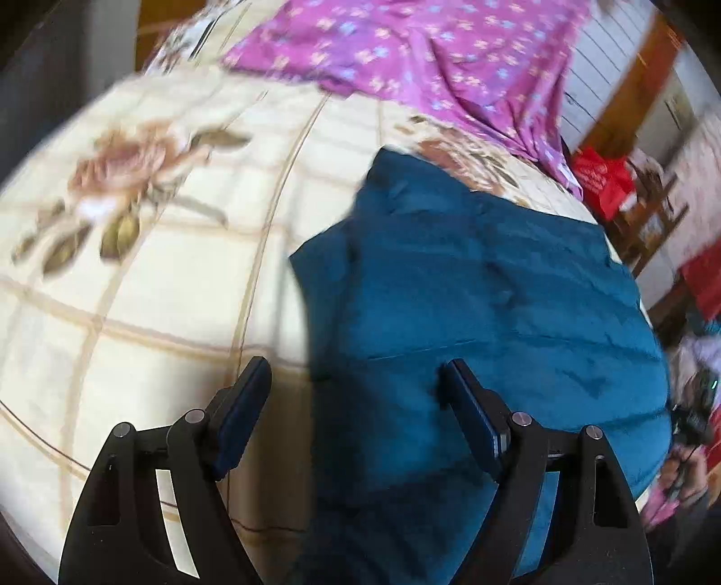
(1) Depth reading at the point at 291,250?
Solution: About 19.9cm
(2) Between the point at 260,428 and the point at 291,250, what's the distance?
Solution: About 12.5cm
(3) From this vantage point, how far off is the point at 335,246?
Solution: About 17.5cm
